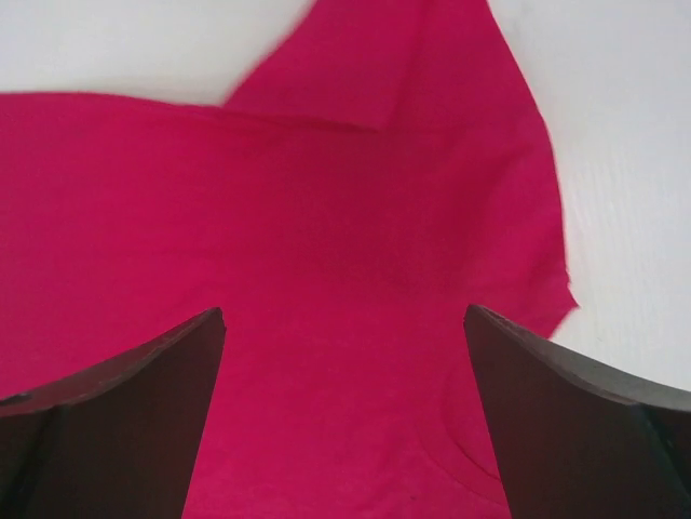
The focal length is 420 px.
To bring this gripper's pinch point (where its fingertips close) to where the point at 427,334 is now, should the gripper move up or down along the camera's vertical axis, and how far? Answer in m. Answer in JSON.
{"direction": "down", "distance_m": 0.034}

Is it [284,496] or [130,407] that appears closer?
[130,407]

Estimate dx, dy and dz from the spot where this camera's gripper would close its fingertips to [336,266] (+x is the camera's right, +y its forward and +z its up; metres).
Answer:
(-0.009, 0.178, 0.018)

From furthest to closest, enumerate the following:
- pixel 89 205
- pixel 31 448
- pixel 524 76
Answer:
1. pixel 89 205
2. pixel 524 76
3. pixel 31 448

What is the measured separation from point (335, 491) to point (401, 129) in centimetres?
30.2

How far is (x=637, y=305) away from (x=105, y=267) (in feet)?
1.411

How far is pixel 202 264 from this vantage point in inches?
13.41

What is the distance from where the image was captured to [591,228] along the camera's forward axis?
1.000 ft

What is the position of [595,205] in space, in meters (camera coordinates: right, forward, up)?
(0.180, 0.302, 0.045)

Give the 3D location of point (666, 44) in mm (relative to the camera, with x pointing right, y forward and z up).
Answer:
(212, 275, 149)

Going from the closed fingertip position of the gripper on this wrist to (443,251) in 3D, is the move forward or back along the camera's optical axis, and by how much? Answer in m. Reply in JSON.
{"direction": "forward", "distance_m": 0.161}

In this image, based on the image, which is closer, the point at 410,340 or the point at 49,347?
the point at 410,340

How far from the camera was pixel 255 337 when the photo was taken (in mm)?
343

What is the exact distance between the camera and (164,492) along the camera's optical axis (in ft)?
0.326

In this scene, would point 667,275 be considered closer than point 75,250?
Yes

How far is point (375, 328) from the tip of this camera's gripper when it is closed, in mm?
183

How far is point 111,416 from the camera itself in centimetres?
7.7

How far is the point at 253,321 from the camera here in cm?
34.1

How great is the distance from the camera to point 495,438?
12.1cm

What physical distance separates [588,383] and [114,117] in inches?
14.78

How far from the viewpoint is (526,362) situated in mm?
98

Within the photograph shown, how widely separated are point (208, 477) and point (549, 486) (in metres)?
0.357

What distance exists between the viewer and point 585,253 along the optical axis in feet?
1.008

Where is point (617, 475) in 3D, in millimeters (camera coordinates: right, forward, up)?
(43, 66, -33)

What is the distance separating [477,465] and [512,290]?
14.4 centimetres

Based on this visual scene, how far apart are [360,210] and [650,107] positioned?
8.43 inches

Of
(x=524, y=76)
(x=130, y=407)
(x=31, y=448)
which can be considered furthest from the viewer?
(x=524, y=76)
